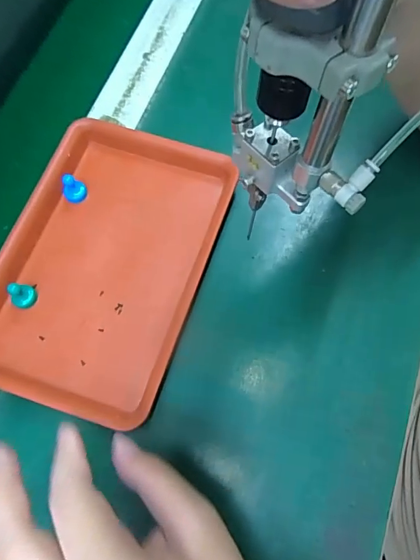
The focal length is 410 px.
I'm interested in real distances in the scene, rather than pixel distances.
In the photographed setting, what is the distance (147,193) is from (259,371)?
18.3 cm

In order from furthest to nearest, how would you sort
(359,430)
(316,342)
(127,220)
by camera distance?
(127,220) → (316,342) → (359,430)

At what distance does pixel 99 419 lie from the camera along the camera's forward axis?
0.936ft

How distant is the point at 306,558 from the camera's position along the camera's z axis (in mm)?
258

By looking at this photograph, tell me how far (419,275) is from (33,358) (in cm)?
30.8

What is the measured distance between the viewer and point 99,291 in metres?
0.340

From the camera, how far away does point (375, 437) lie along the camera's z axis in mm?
292

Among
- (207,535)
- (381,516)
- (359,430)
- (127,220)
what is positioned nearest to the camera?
(207,535)

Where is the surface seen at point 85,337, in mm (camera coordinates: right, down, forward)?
(-97, 46, 326)

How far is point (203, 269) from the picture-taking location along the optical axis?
1.105 ft

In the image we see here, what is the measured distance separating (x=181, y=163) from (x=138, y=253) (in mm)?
91

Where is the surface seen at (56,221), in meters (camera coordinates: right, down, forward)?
(-0.132, -0.050, 0.364)

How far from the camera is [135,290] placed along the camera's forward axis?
34.0 cm

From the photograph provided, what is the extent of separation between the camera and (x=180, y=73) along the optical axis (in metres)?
0.420

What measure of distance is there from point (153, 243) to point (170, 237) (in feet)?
0.050

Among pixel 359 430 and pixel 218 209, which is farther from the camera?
pixel 218 209

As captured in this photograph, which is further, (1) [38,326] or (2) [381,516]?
(1) [38,326]

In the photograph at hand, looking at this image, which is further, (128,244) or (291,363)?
(128,244)

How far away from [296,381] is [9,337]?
0.740 ft

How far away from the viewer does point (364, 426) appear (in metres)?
0.297

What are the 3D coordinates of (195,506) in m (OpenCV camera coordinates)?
(-0.007, 0.115, 0.203)

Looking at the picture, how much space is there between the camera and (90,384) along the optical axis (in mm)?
304

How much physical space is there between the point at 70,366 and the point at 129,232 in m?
0.121
